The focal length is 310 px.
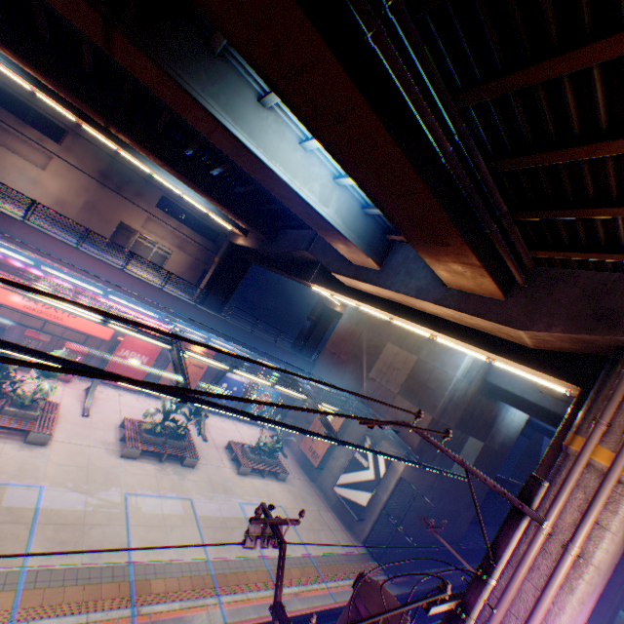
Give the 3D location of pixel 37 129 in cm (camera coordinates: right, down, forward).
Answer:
(-2698, -1797, 3067)

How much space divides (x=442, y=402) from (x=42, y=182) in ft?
136

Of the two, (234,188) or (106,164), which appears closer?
(234,188)

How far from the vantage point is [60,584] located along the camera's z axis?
906 centimetres

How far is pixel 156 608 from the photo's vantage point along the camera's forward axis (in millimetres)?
9836

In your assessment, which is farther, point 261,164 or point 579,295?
point 261,164

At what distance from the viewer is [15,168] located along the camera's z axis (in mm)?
29859

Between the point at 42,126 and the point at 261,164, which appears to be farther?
the point at 42,126

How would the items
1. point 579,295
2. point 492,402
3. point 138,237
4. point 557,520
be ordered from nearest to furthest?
1. point 557,520
2. point 579,295
3. point 492,402
4. point 138,237

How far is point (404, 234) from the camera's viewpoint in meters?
9.26

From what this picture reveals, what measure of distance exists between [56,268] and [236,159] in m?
8.04

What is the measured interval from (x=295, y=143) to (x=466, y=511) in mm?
32085

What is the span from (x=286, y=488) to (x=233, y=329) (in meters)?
11.7

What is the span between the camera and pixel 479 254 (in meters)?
8.22

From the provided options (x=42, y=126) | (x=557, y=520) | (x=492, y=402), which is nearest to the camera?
(x=557, y=520)

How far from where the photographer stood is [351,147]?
6680 millimetres

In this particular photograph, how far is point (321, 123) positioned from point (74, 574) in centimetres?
1433

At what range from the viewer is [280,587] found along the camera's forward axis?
590 centimetres

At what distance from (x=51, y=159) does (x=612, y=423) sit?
4454 centimetres

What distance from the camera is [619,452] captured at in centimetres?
673

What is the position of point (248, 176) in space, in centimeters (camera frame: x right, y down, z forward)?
(-354, -749, 1731)

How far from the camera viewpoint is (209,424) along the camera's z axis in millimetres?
22953

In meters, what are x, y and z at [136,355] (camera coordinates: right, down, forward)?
(-11.59, 2.87, 20.66)
